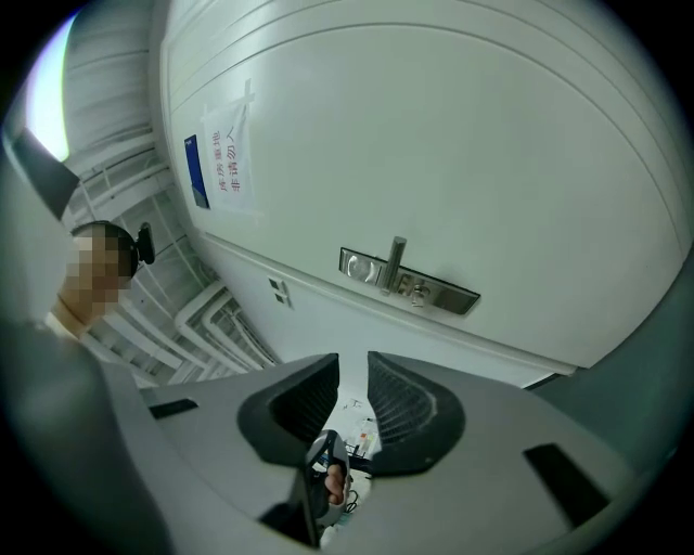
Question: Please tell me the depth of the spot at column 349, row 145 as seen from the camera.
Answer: 26.9 cm.

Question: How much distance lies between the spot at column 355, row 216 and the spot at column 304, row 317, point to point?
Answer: 67.4 cm.

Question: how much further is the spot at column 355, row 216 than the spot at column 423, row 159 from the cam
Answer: 12.2 cm.

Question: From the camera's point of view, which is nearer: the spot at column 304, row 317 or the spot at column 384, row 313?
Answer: The spot at column 384, row 313.

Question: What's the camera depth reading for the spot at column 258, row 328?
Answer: 152.5 cm.

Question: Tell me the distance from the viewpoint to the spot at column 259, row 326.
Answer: 145.9 cm.

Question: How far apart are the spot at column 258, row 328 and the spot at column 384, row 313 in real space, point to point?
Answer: 149.8 cm.

